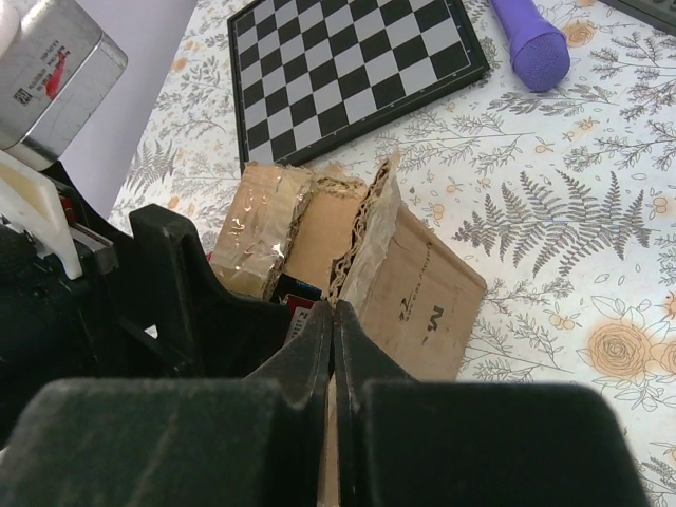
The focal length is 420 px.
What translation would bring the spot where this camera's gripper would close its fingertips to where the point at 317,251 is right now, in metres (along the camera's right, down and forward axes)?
(-0.009, -0.022, 0.062)

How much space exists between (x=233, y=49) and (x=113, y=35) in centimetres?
23.3

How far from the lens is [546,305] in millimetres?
349

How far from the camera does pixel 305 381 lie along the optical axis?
0.259ft

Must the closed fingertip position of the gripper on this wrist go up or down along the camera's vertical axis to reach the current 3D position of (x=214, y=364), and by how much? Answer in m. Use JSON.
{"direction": "down", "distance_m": 0.026}

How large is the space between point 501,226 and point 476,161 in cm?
7.4

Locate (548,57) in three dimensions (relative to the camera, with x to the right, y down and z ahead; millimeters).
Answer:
(187, -178, 365)

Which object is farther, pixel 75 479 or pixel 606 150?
pixel 606 150

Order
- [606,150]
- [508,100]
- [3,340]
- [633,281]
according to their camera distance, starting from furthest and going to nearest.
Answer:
[508,100] > [606,150] > [633,281] > [3,340]

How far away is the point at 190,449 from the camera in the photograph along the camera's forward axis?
0.100ft

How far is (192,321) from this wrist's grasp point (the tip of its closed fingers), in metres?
0.051

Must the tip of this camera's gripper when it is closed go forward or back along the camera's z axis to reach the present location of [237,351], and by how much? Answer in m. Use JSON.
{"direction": "forward", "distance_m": 0.038}

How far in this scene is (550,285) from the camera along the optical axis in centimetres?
35.2

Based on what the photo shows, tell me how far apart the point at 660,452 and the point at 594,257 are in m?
0.148

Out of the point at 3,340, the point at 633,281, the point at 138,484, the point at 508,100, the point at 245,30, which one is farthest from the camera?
the point at 245,30

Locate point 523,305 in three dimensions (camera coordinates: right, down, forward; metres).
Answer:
(0.160, 0.041, 0.358)

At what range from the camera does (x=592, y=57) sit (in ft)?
1.265

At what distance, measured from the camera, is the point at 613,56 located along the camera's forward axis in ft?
1.237

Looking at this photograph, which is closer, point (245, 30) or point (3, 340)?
point (3, 340)

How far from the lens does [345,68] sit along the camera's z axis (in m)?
0.500

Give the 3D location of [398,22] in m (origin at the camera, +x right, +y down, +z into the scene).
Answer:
(0.070, -0.275, 0.481)

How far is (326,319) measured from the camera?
0.408 ft

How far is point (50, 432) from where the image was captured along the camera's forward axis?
0.031m

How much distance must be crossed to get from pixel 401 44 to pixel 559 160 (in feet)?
0.726

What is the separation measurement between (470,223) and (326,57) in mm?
288

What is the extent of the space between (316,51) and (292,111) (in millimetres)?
87

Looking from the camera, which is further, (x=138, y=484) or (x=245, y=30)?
(x=245, y=30)
